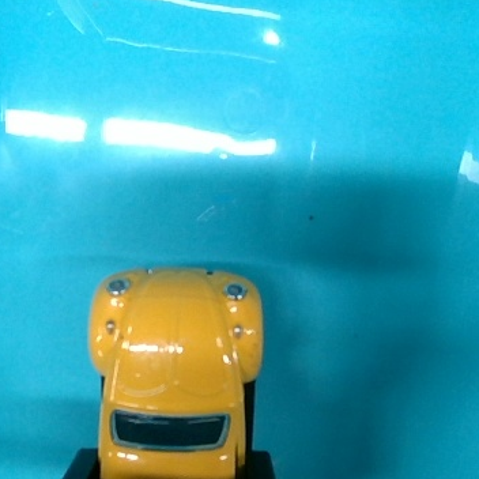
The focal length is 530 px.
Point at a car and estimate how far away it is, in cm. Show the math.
Location: (172, 432)
Edges: (100, 439), (246, 439)
Size in pixels = 246 − 100 = 146 px
Real size ≈ 3.8 cm
Depth = focal length × real size / size in pixels = 530 × 3.8 / 146 = 13.8 cm
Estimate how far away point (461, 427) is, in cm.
20.6
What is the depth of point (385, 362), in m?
0.20
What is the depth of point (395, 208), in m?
0.19
